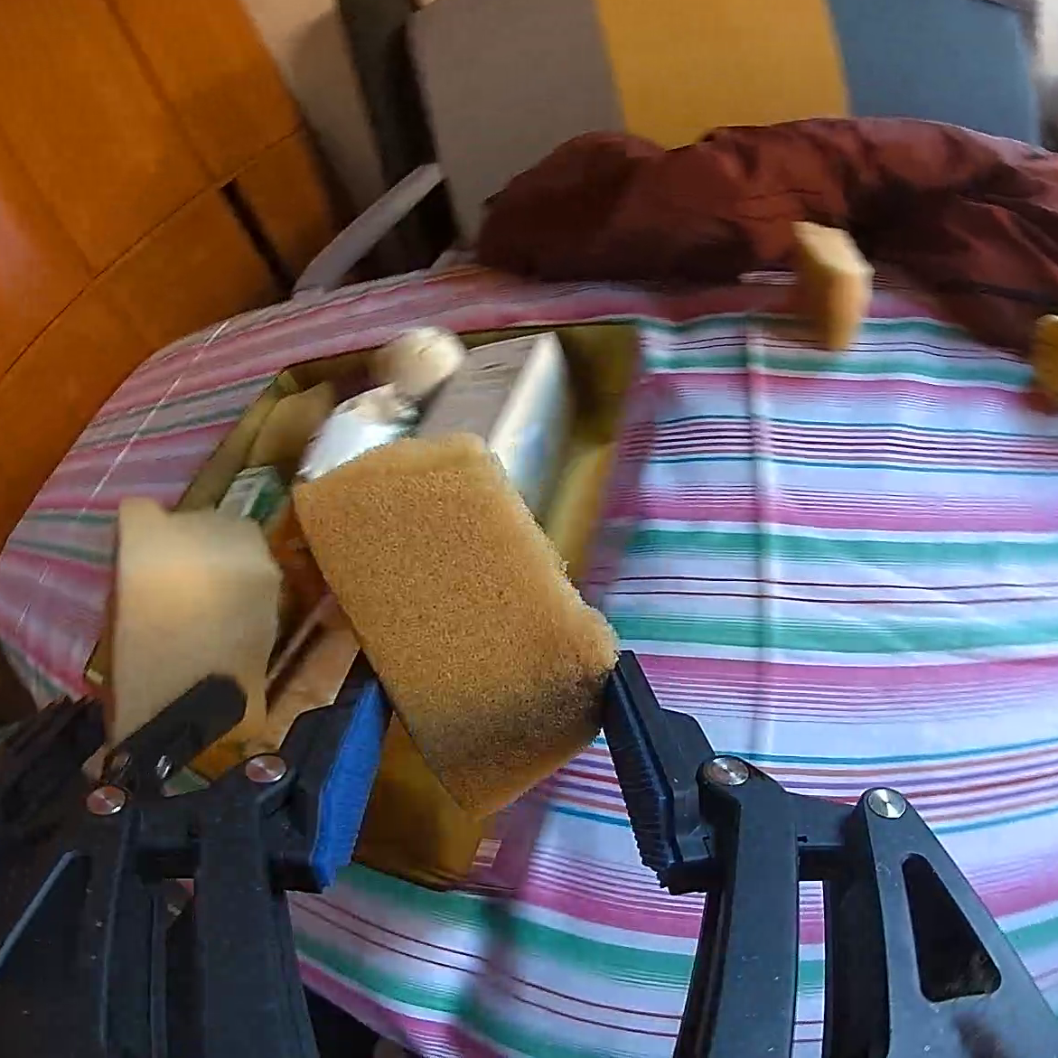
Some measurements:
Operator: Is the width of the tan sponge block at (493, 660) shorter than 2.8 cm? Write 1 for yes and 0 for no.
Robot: 0
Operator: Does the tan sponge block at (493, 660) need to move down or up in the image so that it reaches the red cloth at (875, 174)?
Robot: Up.
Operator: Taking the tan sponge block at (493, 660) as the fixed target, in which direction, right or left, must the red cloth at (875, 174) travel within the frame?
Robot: Left.
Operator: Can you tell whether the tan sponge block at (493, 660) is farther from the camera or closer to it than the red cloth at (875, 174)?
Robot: Closer.
